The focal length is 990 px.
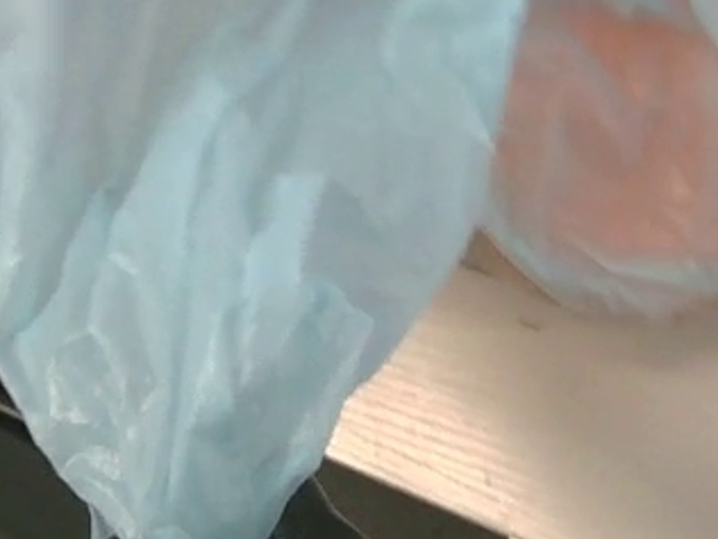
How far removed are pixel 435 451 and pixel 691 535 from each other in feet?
0.230

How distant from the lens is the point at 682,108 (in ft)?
0.730

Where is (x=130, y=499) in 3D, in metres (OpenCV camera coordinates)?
(-0.022, 0.022, 0.093)

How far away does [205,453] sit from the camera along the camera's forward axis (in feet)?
0.310

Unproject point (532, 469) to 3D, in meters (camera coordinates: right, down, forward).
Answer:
(0.047, 0.055, 0.273)

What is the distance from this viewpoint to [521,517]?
273 mm

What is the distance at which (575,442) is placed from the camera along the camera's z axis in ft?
0.883

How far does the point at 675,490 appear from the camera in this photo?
26.0 cm

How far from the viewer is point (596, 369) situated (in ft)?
0.881

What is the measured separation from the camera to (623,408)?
0.266 m

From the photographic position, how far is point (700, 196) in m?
0.229

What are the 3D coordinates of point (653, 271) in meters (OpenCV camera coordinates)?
(0.068, 0.001, 0.240)

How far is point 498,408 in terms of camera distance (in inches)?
10.89
